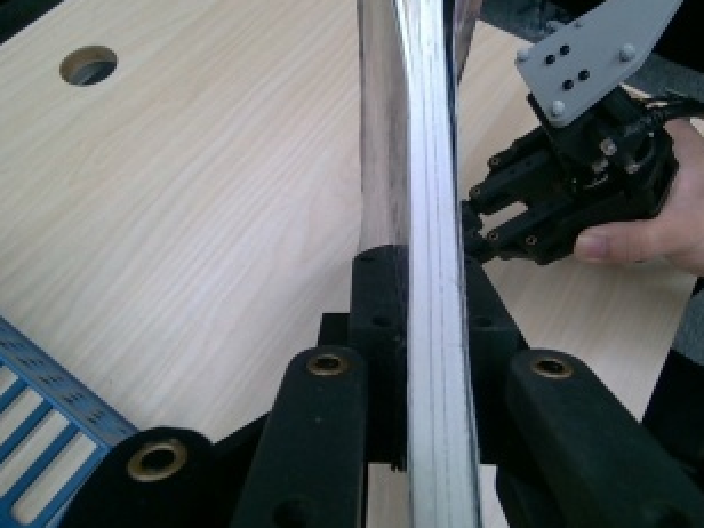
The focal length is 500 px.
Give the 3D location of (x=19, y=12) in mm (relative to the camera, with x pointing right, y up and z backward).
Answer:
(-919, 697, -1400)

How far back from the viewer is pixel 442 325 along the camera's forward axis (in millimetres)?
71

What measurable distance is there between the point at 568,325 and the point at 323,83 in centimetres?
27.9

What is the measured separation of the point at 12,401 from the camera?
315 mm

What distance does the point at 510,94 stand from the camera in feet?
1.371

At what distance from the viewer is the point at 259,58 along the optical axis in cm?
44.3

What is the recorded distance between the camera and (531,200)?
0.286 meters

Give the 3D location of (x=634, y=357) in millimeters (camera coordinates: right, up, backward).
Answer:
(187, -62, -320)

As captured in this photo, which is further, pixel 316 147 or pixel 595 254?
pixel 316 147

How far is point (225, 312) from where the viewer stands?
0.339 m

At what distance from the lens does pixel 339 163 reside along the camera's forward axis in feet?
1.286

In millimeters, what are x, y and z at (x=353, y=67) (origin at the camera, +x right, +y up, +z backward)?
(1, 174, -438)

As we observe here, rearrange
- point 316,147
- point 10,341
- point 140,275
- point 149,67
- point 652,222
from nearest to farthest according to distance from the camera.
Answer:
1. point 652,222
2. point 10,341
3. point 140,275
4. point 316,147
5. point 149,67

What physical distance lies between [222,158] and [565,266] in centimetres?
27.2

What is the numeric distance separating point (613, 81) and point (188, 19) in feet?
1.334

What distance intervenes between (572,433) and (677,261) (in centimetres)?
24.0

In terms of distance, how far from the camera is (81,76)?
45.7 centimetres

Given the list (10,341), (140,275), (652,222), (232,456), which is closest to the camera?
(232,456)

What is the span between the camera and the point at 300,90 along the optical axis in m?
0.426

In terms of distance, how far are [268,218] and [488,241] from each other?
6.73 inches

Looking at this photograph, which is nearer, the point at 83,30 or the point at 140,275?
the point at 140,275

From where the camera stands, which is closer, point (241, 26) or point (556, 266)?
point (556, 266)

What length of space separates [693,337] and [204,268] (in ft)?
3.593
